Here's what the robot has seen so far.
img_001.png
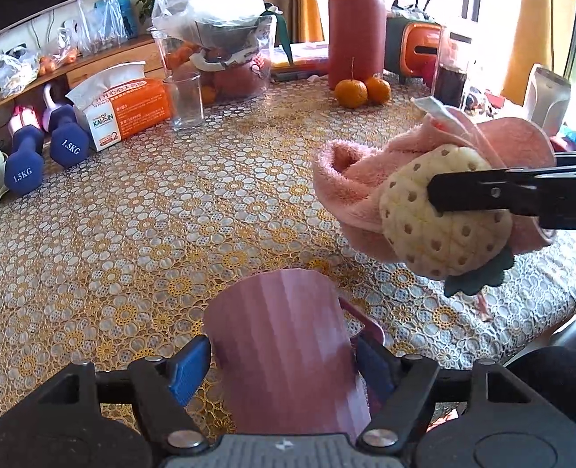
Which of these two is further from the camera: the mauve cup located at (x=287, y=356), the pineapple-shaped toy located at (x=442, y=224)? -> The pineapple-shaped toy
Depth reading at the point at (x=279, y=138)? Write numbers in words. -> Sixteen inches
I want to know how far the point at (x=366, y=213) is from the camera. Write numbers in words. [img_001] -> Eight inches
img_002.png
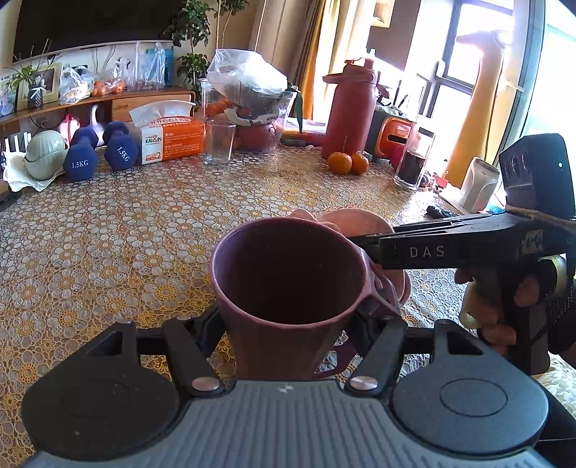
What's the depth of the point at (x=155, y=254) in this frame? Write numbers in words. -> Ten inches
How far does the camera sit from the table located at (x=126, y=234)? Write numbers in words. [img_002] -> Ten inches
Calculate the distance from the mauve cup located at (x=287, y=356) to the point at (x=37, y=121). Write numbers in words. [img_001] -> Sixty-seven inches
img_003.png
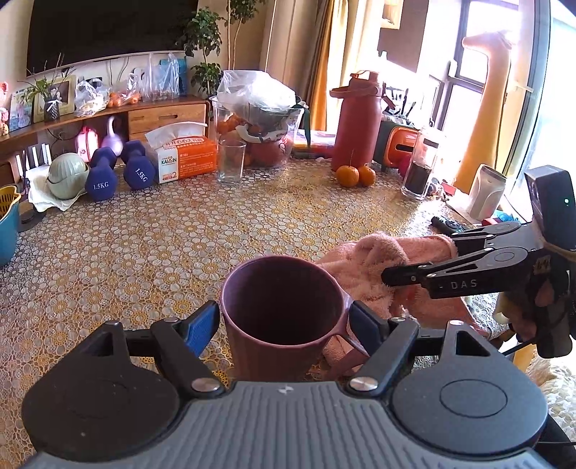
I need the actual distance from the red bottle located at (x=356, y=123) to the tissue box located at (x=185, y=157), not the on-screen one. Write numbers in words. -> Fifteen inches
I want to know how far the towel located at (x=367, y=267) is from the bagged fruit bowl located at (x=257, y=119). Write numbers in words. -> Sixteen inches
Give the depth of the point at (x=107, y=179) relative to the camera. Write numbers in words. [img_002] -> Fourteen inches
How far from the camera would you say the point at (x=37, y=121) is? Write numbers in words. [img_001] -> Forty-six inches
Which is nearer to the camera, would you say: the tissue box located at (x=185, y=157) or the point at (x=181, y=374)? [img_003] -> The point at (x=181, y=374)
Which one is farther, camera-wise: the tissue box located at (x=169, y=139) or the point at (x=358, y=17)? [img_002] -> The point at (x=358, y=17)
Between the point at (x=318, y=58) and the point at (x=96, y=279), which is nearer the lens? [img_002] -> The point at (x=96, y=279)
